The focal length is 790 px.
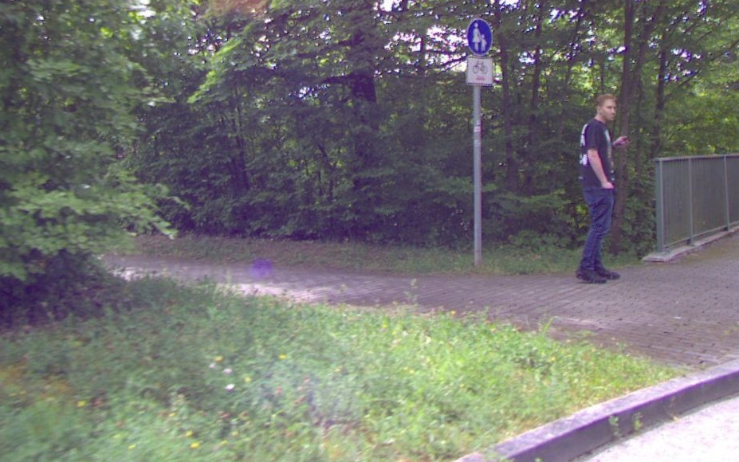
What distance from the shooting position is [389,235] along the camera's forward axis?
37.8ft

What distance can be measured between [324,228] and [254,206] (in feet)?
5.43

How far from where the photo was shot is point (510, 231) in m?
11.8

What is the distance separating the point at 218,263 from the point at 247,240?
1.47 metres

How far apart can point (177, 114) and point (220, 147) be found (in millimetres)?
1024

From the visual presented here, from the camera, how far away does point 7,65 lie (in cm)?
467

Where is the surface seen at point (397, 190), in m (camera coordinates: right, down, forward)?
(0.34, -0.54, 10.93)

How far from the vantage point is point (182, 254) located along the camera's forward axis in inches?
456

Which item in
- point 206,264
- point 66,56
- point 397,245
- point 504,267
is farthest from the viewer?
point 397,245

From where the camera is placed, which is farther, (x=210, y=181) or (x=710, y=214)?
(x=210, y=181)

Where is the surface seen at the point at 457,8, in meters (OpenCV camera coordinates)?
(1.40, -3.50, 13.04)

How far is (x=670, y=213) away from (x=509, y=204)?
1.89m

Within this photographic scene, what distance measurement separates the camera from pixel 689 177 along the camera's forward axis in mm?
10942

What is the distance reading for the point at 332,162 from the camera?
1174cm

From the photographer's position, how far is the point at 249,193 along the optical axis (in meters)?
13.7

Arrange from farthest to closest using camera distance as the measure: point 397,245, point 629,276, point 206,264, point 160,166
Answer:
1. point 160,166
2. point 397,245
3. point 206,264
4. point 629,276

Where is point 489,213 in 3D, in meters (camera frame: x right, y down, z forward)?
(1.88, -0.31, 13.50)

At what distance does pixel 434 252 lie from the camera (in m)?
10.3

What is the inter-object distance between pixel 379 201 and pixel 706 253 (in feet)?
12.7

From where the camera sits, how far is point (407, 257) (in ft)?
32.8

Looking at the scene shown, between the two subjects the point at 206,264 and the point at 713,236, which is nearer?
the point at 206,264

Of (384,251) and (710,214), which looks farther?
(710,214)

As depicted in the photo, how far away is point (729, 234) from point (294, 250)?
6.05 m
